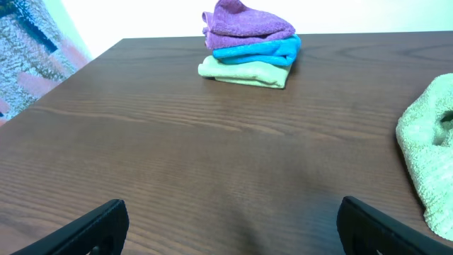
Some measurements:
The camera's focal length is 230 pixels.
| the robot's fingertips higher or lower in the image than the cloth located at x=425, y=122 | Lower. |
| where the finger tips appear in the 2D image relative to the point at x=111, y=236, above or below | Above. |
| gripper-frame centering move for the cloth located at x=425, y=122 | Right by 215 millimeters, down by 31 millimeters. |
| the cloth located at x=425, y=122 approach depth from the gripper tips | 154 millimeters. |
